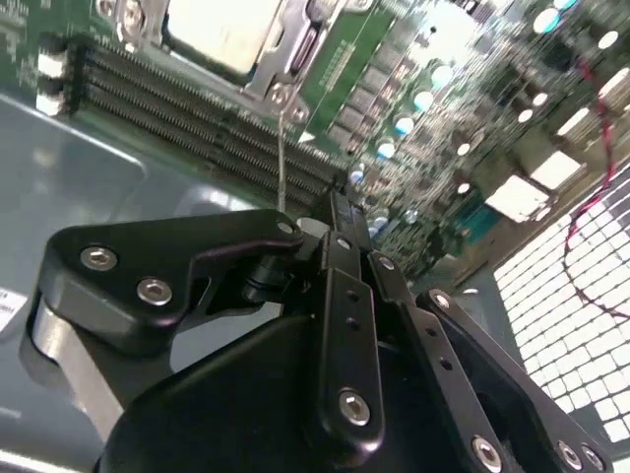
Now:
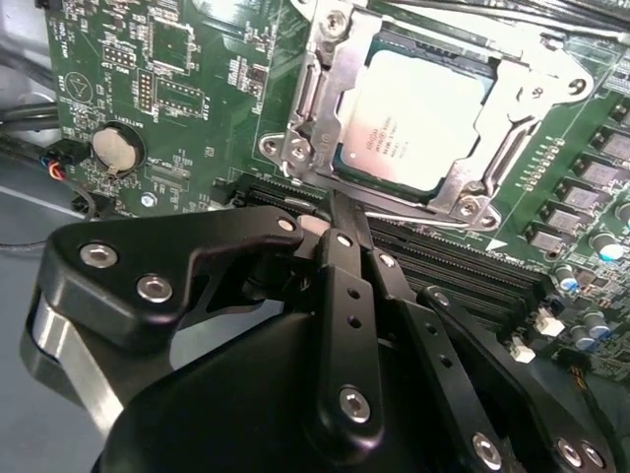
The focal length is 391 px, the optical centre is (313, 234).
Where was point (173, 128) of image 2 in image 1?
out of view
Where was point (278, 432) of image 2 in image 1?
on the gripper
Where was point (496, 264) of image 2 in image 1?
[306, 157]
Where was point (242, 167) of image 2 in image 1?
[81, 24]
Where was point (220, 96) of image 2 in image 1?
out of view
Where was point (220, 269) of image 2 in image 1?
on the gripper
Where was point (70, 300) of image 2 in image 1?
on the gripper
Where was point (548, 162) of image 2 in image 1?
[343, 65]
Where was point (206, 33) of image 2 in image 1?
out of view
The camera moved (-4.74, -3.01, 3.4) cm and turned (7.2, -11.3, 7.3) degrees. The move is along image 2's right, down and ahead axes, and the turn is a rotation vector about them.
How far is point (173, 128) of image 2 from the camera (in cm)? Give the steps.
In image 1: out of view, so can't triangulate
Depth by eye ≈ 16.5 cm
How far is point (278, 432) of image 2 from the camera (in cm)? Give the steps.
In image 1: it moves with the camera, so can't triangulate
Depth by eye ≈ 6.1 cm
